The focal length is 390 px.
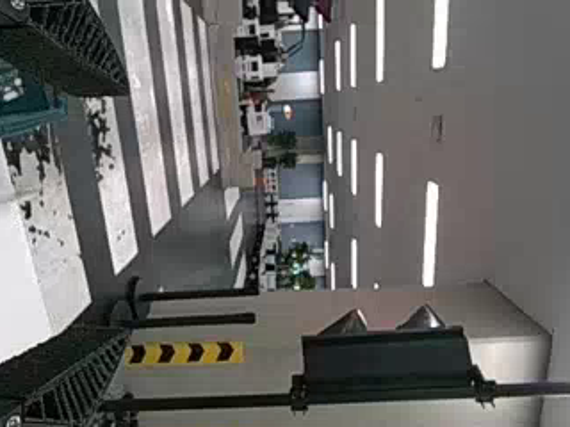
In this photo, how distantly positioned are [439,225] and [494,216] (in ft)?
3.491

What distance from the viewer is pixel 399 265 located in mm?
5492

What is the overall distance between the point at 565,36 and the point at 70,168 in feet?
9.160

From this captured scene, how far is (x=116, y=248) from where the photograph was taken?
2491 mm

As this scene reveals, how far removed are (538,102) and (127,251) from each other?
9.325 ft

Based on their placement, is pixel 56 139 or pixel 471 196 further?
pixel 471 196

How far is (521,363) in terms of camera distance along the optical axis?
2434mm

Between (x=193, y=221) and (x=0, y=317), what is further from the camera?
(x=193, y=221)

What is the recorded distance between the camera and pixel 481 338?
2408mm

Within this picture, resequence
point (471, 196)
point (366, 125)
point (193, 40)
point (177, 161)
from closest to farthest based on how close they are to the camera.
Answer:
point (471, 196)
point (177, 161)
point (193, 40)
point (366, 125)

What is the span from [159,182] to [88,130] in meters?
1.211

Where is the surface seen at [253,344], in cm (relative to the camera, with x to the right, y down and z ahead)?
(-20.3, 84.4, 248.4)

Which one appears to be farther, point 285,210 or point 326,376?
point 285,210

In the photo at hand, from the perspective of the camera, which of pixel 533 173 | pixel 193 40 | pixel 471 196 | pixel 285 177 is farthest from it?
pixel 285 177

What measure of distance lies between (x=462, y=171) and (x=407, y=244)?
1.846 m

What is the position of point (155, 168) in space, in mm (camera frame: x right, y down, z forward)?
(-1119, -393, 3305)

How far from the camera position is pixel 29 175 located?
1.670 metres

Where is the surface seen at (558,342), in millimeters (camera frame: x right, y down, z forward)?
(1628, 772, 2334)

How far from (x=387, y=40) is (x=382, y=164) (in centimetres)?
185.1

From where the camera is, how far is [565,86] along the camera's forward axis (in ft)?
7.159

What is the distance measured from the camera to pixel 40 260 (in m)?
1.715

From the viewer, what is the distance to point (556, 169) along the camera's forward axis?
7.504 ft

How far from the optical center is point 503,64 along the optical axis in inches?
108.50
